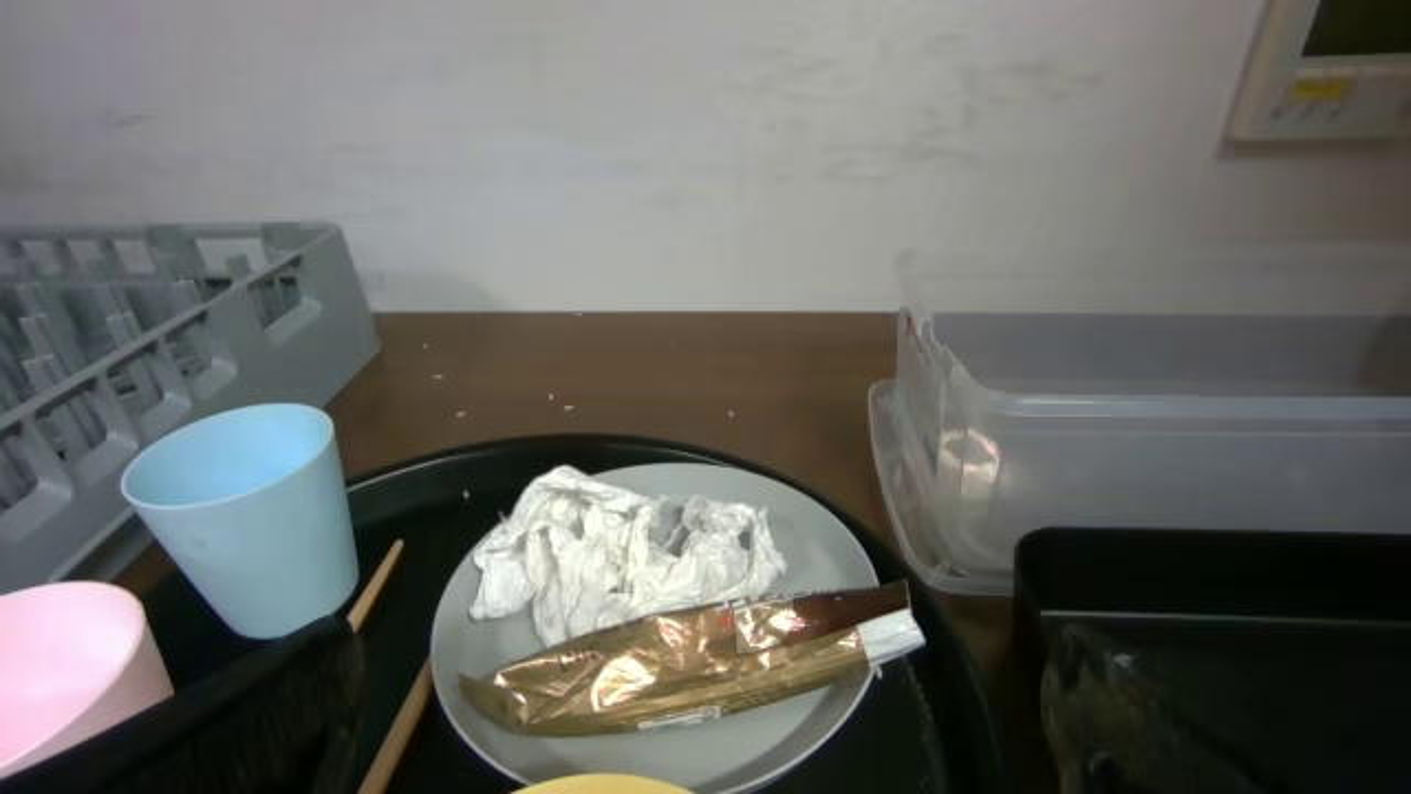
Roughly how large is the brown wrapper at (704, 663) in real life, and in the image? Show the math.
True size ≈ 14.6 cm
Endpoints: (472, 702), (861, 637)
Size in the image = √((861 - 472)² + (702 - 637)²) = 394 px
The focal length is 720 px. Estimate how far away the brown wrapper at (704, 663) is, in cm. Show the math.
Distance from the camera = focal length × true size / size in the image = 720 × 14.6 / 394 = 26.7 cm
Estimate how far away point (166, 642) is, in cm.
31.0
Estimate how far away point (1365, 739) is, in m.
0.261
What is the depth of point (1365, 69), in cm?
48.9
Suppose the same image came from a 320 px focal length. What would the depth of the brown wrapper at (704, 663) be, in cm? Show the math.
Distance from the camera = focal length × true size / size in the image = 320 × 14.6 / 394 = 11.9 cm
